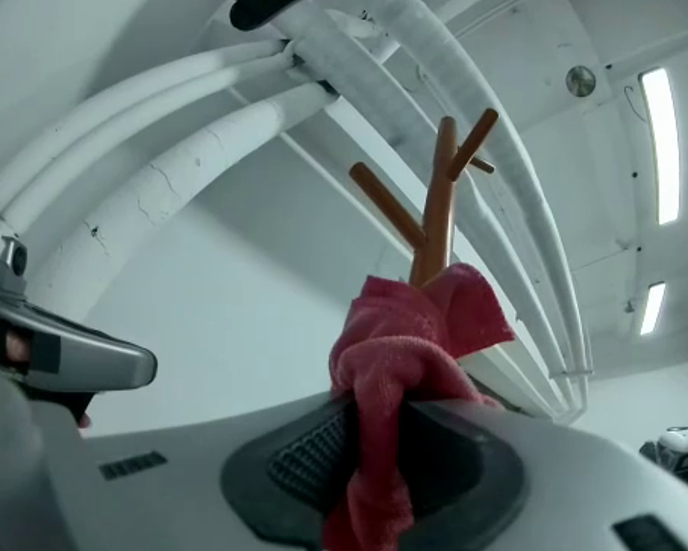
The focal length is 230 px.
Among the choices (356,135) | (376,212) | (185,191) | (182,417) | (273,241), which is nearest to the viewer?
(185,191)

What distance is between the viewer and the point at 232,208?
1.828 ft

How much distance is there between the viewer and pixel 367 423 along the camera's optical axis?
9.0 centimetres

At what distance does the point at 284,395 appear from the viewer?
51.4 centimetres

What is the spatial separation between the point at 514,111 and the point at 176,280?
2.143 meters

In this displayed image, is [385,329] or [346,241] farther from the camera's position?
[346,241]

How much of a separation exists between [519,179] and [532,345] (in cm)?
140.7

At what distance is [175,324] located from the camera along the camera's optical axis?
0.422 meters

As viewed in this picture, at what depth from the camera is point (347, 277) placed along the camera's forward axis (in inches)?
28.61

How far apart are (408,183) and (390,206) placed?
0.737m

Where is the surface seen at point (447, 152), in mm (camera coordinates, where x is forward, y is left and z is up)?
(236, -120, 150)

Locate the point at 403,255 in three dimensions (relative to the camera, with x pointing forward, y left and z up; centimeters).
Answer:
(89.4, -24.0, 8.4)

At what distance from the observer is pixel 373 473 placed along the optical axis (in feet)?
0.291

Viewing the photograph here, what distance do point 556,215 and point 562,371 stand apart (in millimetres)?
1544

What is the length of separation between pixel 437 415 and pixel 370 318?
5.4cm

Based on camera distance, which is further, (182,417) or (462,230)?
(462,230)

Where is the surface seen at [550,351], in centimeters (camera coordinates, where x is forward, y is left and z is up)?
(128.8, -158.1, -60.4)

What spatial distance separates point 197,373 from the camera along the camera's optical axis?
16.59 inches

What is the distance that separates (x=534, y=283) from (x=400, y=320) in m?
2.941

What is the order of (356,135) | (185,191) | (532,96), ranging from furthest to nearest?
1. (532,96)
2. (356,135)
3. (185,191)

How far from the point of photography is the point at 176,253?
1.495 feet

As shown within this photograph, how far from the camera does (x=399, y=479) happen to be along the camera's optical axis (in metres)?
0.088
